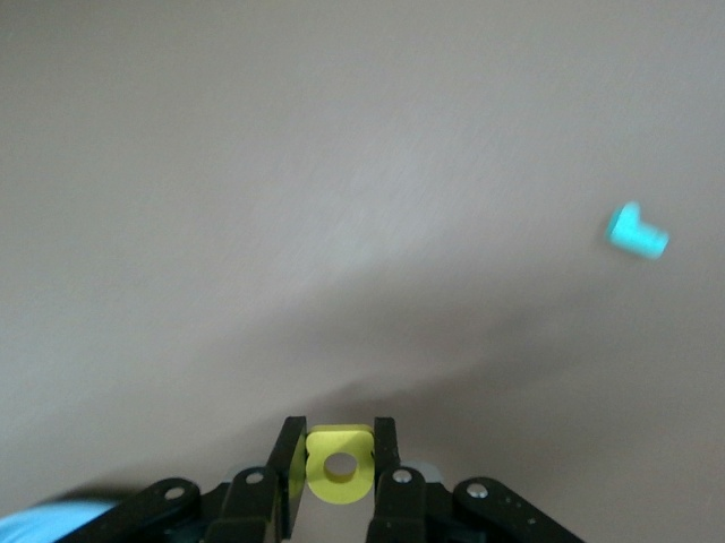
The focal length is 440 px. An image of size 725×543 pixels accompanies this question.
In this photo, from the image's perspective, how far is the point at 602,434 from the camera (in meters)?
0.213

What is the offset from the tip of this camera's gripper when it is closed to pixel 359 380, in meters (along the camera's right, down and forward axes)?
(0.007, -0.010, 0.056)

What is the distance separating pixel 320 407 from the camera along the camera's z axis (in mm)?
223

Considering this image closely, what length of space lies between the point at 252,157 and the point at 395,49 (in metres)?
0.089

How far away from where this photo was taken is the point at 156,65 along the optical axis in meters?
0.222

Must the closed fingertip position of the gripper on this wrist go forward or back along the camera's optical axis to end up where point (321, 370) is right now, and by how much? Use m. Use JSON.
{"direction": "forward", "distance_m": 0.058}

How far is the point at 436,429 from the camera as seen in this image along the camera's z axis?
219mm

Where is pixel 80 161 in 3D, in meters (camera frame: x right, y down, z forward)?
(-0.148, -0.060, 0.226)

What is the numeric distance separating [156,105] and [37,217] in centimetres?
8.7

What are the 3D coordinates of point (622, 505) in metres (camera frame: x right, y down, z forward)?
(0.126, 0.113, 0.214)

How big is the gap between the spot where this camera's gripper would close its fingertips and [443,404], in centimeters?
7.3

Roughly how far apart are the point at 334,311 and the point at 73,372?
14.4cm

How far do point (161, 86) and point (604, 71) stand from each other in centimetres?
21.8

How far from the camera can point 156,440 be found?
0.753 ft

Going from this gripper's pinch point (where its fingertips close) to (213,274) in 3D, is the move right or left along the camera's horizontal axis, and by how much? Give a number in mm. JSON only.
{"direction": "left", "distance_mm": 68}

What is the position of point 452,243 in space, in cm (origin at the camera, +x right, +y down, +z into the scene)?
(4.2, -1.6, 21.5)

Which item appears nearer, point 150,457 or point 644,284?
point 644,284

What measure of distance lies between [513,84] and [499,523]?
19.1 centimetres

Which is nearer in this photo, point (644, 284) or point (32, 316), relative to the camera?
point (644, 284)

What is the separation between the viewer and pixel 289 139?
21.8 centimetres

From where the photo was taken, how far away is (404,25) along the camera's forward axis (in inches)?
8.37

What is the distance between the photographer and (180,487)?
0.110 m

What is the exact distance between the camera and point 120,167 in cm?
22.5

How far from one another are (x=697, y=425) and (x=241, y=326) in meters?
0.228
